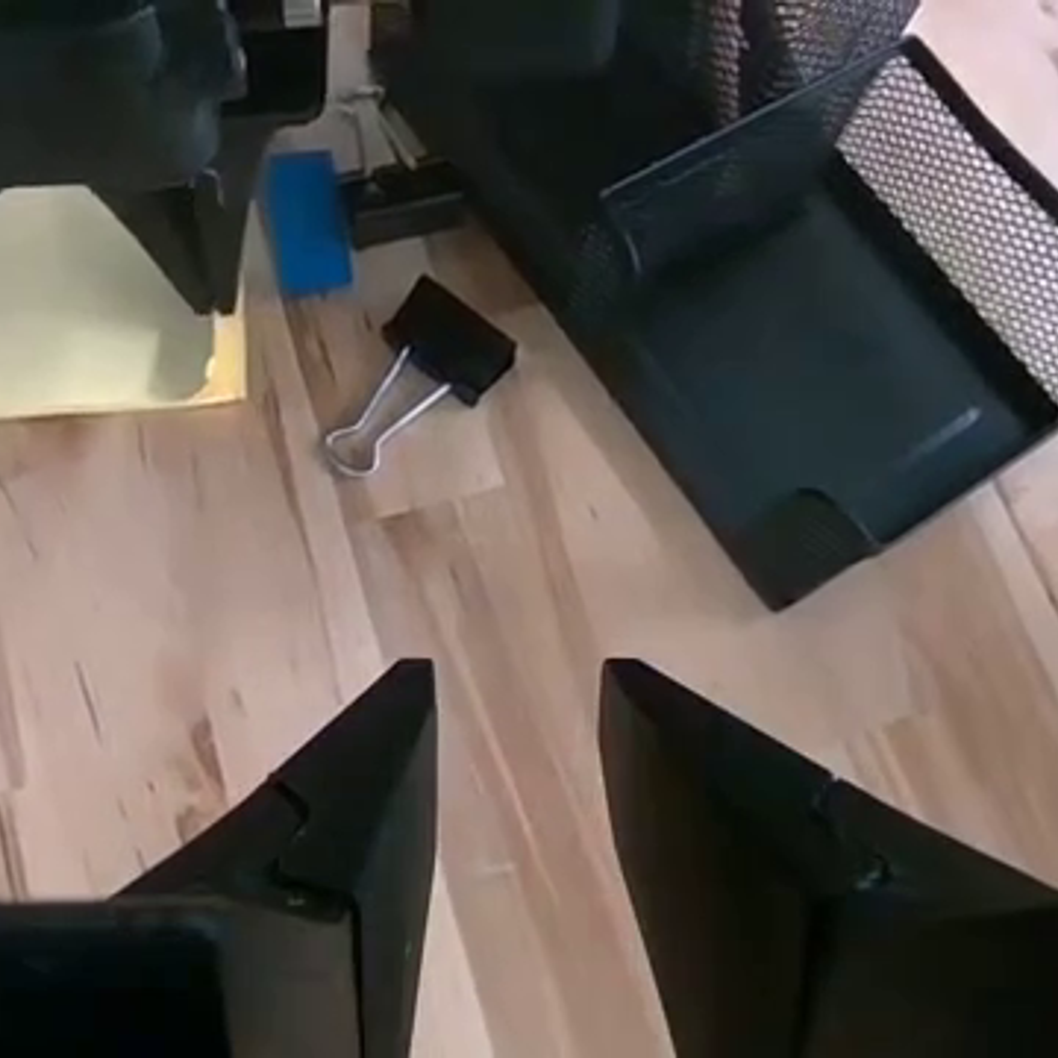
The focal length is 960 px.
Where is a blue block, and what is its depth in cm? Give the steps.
Position in the image: (310, 236)
Endpoints: (268, 230), (343, 215)
Size in pixels = sqrt((343 - 268)^2 + (230 - 215)^2) = 76 px
Physical size: about 2.2 cm
Depth = focal length * physical size / size in pixels = 960 * 2.2 / 76 = 27.8 cm
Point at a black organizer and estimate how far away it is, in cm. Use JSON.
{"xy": [850, 310], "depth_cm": 27.2}
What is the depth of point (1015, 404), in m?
0.264
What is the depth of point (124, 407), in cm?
25.3
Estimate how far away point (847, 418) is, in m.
0.262
